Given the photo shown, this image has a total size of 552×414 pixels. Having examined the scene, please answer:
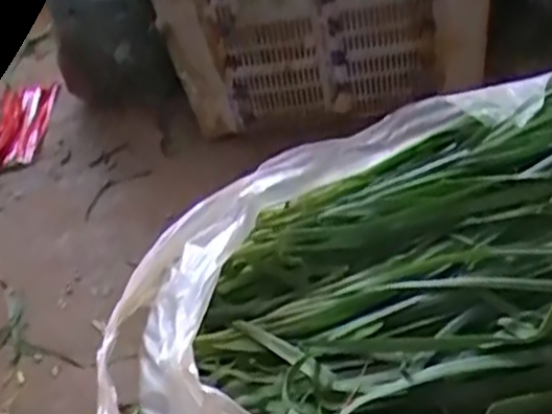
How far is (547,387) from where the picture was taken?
464 mm

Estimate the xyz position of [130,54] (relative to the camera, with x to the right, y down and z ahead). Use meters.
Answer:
(-0.283, -0.296, 1.467)

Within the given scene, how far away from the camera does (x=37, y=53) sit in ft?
6.435

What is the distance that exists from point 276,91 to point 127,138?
0.394 meters

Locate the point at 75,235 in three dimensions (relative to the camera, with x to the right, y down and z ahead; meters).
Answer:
(-0.340, 0.049, 1.282)

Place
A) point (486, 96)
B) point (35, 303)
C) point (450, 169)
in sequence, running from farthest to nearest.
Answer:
1. point (35, 303)
2. point (486, 96)
3. point (450, 169)

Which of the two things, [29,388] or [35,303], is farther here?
[35,303]

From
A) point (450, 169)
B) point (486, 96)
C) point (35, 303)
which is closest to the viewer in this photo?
point (450, 169)

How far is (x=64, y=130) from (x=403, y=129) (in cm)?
113.3

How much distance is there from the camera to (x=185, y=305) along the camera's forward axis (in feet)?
1.695

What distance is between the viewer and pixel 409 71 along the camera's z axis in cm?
137.0

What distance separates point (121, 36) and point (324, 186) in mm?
916

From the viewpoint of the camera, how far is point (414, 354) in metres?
0.500

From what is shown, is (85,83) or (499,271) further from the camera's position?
(85,83)

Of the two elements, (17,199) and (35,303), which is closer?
(35,303)

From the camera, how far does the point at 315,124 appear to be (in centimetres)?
143.2

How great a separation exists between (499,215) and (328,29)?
0.814 metres

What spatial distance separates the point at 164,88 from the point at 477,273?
1.059m

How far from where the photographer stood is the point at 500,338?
0.476m

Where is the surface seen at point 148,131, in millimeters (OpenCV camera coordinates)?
(-264, -157, 1566)

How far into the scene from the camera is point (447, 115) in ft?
2.234

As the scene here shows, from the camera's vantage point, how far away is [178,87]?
1.437 metres

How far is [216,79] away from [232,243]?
84.0 cm
